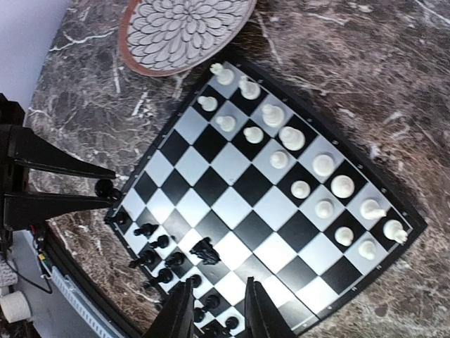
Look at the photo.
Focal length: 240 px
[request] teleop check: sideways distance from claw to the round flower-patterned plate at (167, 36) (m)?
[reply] 0.070m to the left.
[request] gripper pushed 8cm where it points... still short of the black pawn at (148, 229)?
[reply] Yes.
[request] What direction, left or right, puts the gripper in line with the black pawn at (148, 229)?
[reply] Left.
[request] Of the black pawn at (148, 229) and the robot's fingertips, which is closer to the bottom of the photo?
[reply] The robot's fingertips.
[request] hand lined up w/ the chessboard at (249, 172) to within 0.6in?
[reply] No.
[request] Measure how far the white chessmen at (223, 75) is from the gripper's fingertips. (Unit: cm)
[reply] 21.0cm.
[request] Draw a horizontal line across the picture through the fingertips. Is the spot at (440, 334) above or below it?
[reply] Below.
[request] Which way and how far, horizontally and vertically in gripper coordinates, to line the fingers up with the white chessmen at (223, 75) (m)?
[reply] 0.005m to the right / 0.072m up.
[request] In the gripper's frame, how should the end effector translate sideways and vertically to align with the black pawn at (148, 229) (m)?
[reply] 0.087m to the left / 0.098m down.
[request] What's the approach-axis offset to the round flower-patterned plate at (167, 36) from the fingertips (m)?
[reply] 0.274m.
